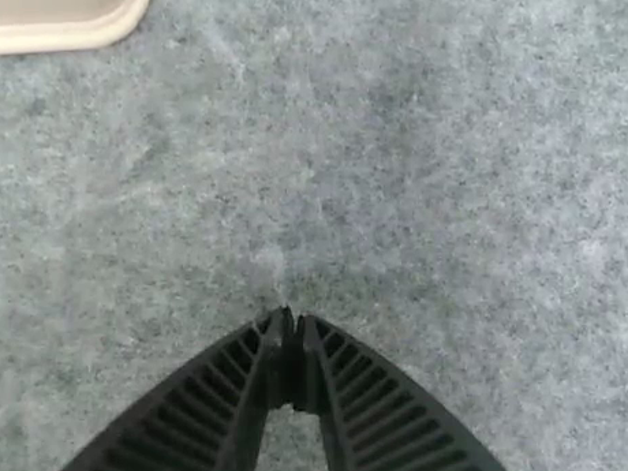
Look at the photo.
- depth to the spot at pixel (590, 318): 16.0 cm.
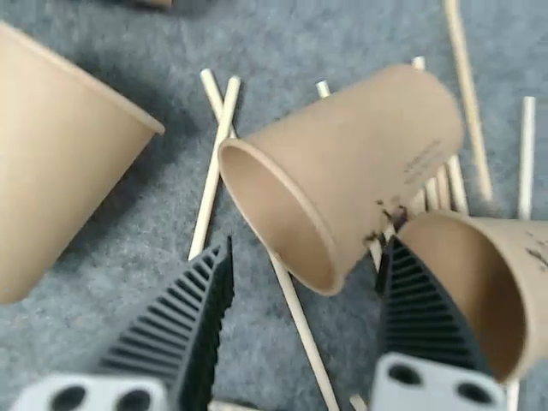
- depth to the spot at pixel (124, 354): 8.6 cm.
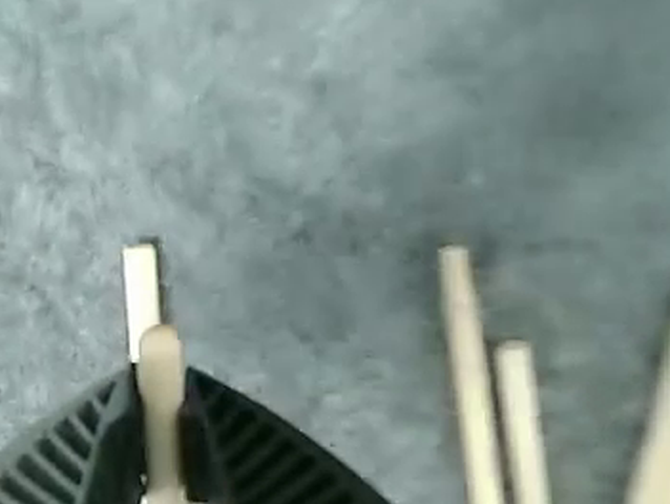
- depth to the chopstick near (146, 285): 15.6 cm.
